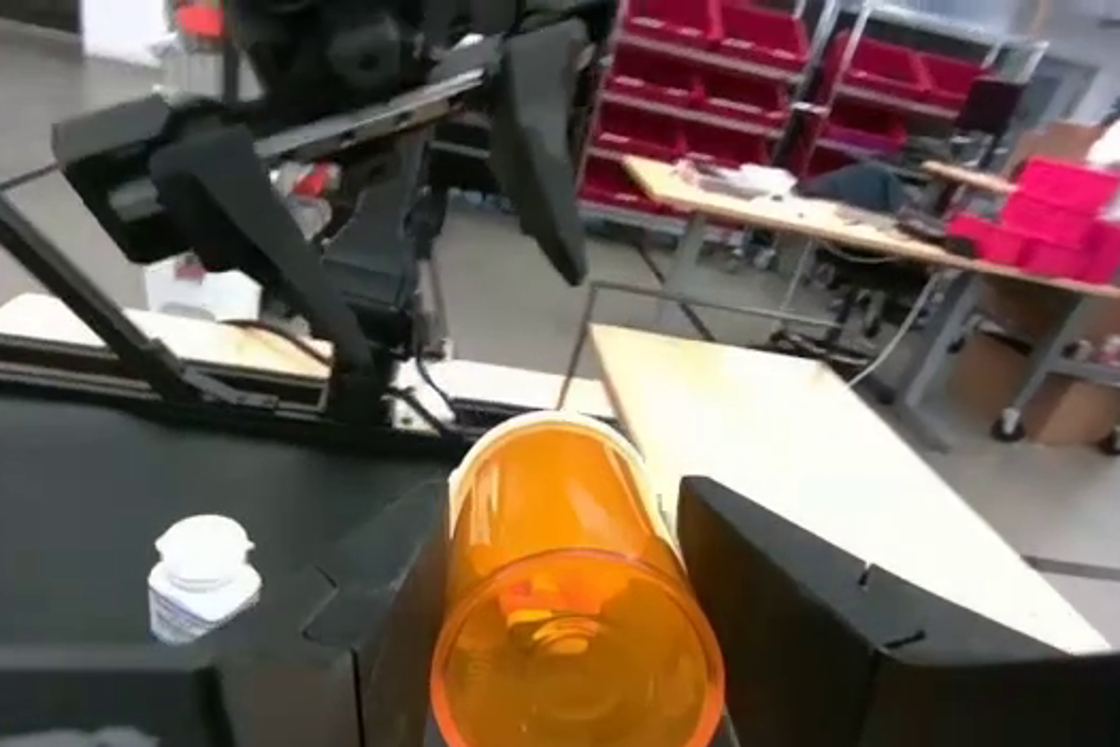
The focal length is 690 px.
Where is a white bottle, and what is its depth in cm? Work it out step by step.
Position in the image: (205, 577)
Edges: (150, 579), (260, 579)
Span in pixels = 260 − 150 = 110 px
Actual span ≈ 5.3 cm
Distance = focal length × actual span / span in pixels = 690 × 5.3 / 110 = 33.2 cm
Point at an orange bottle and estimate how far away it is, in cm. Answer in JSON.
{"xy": [580, 669], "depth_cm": 9.1}
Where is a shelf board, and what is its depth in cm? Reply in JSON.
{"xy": [635, 41], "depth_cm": 389.5}
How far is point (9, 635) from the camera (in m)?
0.364
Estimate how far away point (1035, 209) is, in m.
2.421
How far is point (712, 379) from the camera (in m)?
0.472
